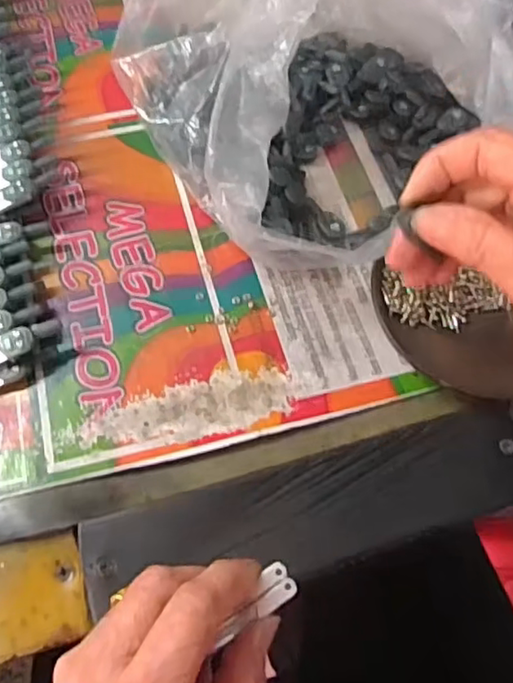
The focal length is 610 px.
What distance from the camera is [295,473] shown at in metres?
0.32

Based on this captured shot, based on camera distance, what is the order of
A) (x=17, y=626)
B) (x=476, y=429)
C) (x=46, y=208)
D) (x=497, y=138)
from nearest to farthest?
(x=497, y=138)
(x=17, y=626)
(x=476, y=429)
(x=46, y=208)

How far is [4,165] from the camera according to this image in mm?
350

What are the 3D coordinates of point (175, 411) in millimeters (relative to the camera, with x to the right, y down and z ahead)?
(-44, 36, 330)

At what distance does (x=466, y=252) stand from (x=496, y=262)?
12 mm

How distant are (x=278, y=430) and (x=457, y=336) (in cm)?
11.6

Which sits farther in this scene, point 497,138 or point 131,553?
point 131,553

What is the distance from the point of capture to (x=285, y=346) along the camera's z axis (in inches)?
13.80

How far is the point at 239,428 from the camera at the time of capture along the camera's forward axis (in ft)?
1.07

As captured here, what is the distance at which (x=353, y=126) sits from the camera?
16.37 inches

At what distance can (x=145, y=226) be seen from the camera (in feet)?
1.23

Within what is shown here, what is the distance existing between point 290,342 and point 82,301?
123 mm

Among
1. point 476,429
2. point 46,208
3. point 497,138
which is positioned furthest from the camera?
point 46,208

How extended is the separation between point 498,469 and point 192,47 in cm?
29.9

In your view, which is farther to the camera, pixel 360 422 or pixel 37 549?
pixel 360 422

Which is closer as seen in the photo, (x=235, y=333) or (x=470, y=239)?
(x=470, y=239)

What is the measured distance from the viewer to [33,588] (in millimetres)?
292

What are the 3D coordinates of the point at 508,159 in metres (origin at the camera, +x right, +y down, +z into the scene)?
(0.099, -0.073, 0.245)

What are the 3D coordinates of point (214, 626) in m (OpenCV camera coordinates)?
(-0.016, 0.098, 0.227)

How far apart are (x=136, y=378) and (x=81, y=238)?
9.8 centimetres

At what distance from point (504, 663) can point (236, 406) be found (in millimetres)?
266

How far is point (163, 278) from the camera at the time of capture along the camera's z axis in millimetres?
361

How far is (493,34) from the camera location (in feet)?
1.07
